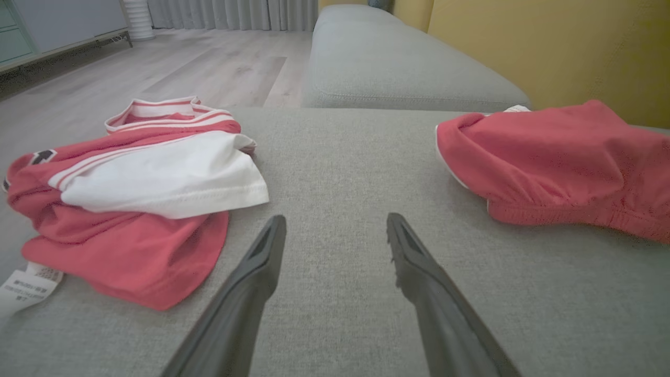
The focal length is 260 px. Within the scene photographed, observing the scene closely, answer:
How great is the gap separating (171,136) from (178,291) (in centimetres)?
14.7

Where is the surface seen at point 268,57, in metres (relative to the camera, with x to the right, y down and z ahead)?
(-0.552, -1.188, 2.110)

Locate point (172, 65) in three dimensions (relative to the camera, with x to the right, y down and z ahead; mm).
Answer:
(-1200, -995, 1841)

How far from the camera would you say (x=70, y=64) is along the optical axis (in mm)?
1841

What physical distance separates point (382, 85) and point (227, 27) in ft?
11.521

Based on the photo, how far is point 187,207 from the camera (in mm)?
171

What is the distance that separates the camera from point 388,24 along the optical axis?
1.222 metres

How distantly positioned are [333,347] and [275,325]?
3.6 cm

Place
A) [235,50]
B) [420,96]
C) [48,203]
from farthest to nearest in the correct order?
[235,50], [420,96], [48,203]

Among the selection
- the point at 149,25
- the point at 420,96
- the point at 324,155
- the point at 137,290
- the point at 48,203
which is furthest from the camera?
the point at 149,25

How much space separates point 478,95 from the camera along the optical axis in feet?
1.878

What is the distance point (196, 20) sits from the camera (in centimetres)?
306.5

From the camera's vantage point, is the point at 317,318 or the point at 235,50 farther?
the point at 235,50

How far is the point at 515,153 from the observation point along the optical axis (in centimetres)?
18.8

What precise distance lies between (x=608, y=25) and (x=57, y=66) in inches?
118.45

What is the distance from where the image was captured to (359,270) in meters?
0.173

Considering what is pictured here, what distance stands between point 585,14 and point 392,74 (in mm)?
419

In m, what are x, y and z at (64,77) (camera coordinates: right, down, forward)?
(-1.819, -0.825, 1.607)

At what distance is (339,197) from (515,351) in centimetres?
15.6

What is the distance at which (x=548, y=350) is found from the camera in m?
0.142

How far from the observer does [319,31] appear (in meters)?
1.225

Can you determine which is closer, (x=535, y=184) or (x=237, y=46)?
(x=535, y=184)

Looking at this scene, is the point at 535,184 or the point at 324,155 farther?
the point at 324,155
